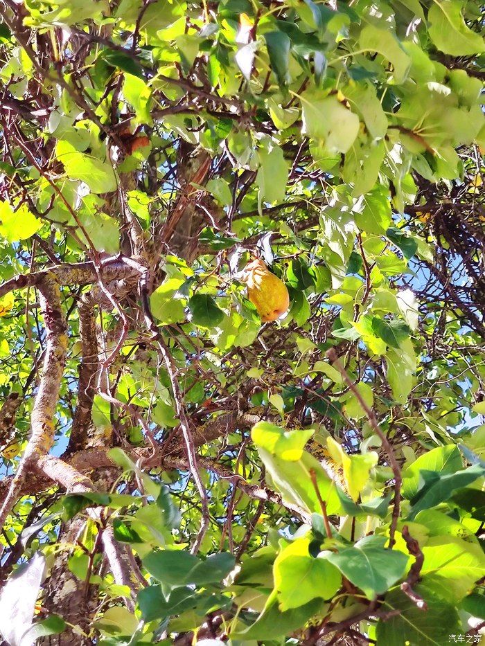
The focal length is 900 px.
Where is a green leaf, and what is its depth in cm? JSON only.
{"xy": [188, 568], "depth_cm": 75.7}
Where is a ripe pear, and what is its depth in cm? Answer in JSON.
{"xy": [265, 291], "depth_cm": 136.7}
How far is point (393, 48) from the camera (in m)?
0.969
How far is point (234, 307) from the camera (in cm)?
138.6
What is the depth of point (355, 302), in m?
1.390
